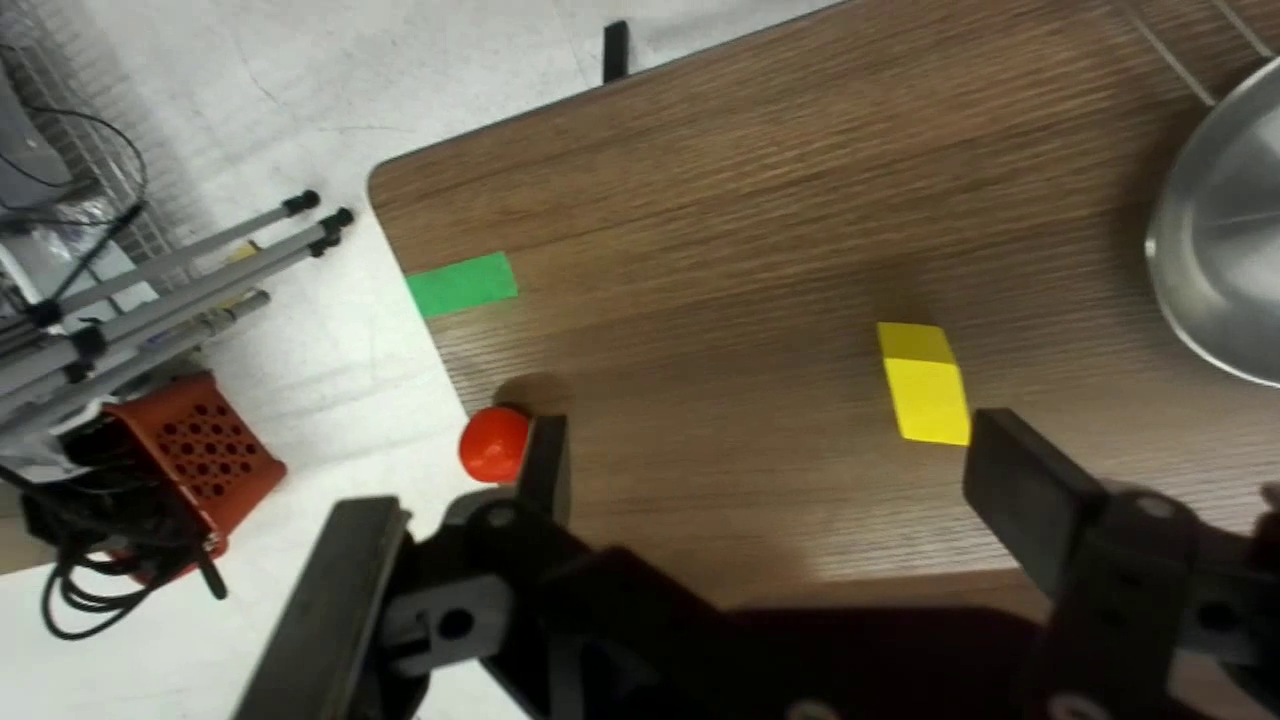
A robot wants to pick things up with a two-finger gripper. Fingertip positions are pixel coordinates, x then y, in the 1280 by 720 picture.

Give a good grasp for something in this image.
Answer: [[857, 369], [975, 377]]

